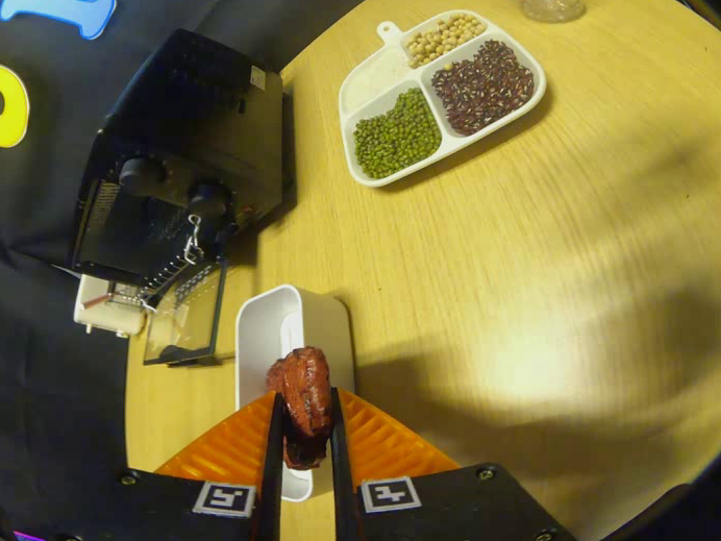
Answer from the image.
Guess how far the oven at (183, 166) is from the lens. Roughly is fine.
About 22 centimeters
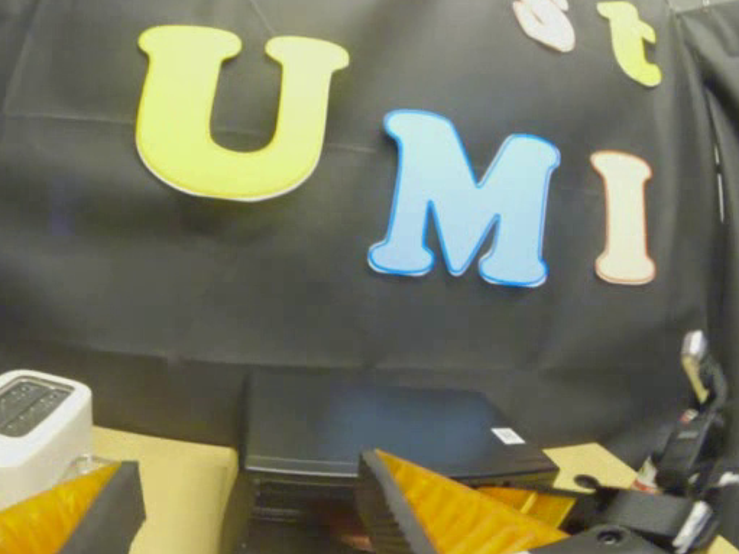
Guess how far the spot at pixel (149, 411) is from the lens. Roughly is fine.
About 68 centimeters
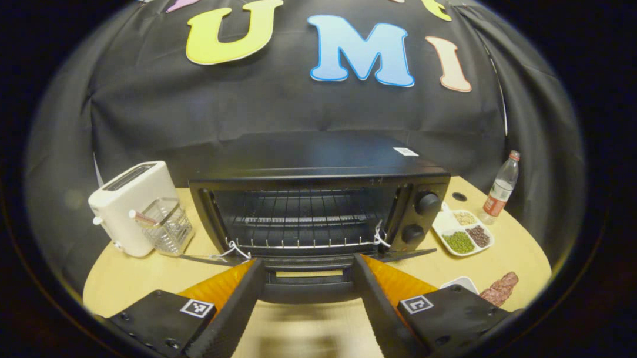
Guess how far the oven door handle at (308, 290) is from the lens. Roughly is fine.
About 13 centimeters
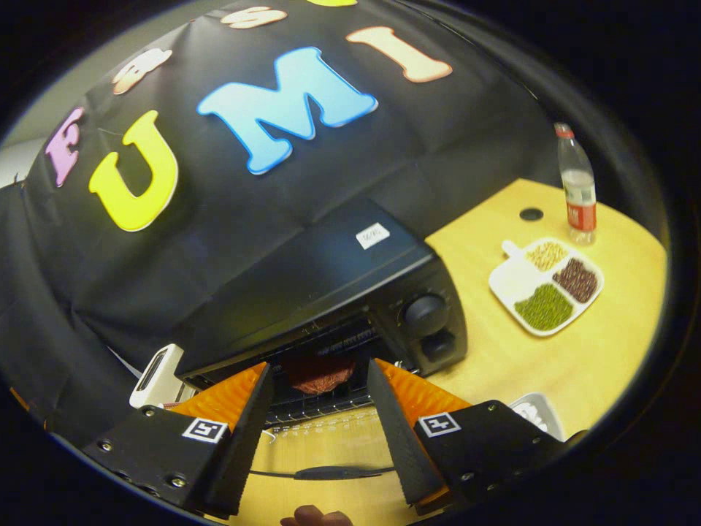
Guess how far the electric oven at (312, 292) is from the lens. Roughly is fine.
About 21 centimeters
